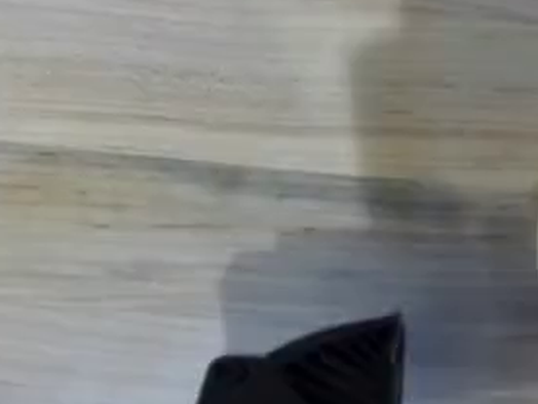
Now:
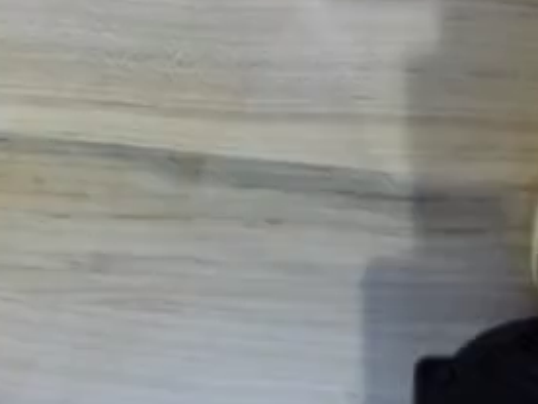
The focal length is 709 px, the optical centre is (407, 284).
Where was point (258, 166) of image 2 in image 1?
[294, 178]
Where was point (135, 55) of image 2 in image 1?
[179, 72]
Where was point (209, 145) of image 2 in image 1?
[248, 157]
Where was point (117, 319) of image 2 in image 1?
[156, 324]
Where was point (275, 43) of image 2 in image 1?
[313, 61]
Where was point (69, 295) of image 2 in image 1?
[109, 302]
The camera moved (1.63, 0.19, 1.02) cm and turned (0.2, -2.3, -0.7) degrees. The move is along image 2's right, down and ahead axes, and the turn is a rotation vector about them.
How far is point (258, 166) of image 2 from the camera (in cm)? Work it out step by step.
Match in image 1: (294, 178)
Lens distortion: small
Corrected for the turn = (294, 178) rotated by (-0.2, 2.3, 0.7) degrees = (324, 180)
Shift in x = 324 - 258 = 66 px
Pixels from centre = 324 - 407 = -83 px
Depth = (focal length * move right - pixels from centre * move ahead) / shift = (709 * 1.63 - (-83) * 1.02) / 66 = (1155.67 - (-84.66)) / 66 = 1240.33 / 66 = 18.8 cm
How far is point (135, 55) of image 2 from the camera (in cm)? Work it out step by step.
Match in image 1: (179, 72)
Lens distortion: small
Corrected for the turn = (179, 72) rotated by (-0.2, 2.3, 0.7) degrees = (213, 75)
Shift in x = 213 - 135 = 78 px
Pixels from centre = 213 - 407 = -194 px
Depth = (focal length * move right - pixels from centre * move ahead) / shift = (709 * 1.63 - (-194) * 1.02) / 78 = (1155.67 - (-197.88)) / 78 = 1353.55 / 78 = 17.4 cm
